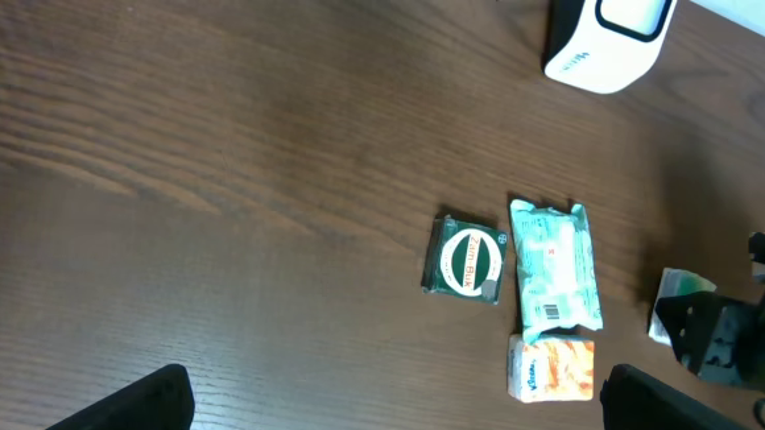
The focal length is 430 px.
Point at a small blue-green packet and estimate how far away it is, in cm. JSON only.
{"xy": [555, 275], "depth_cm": 37.4}
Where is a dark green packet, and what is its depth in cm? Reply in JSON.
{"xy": [467, 245], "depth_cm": 35.8}
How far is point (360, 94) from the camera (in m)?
0.363
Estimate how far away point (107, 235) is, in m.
0.303
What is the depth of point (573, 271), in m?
0.373
